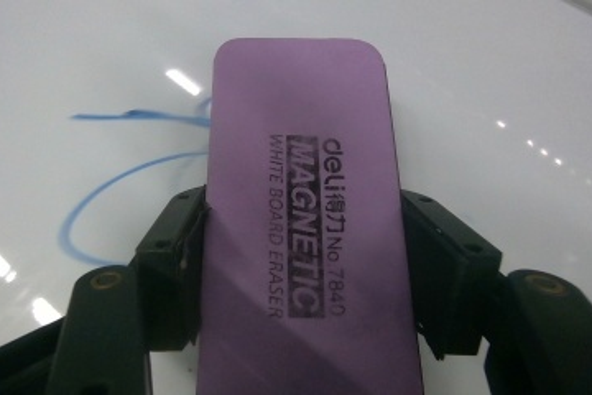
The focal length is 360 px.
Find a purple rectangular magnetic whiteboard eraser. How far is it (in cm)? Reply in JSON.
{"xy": [309, 325], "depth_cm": 7.3}
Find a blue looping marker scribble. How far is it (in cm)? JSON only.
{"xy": [71, 250], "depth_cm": 11.5}
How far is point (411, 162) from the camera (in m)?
0.129
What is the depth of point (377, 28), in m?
0.146
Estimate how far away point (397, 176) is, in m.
0.083
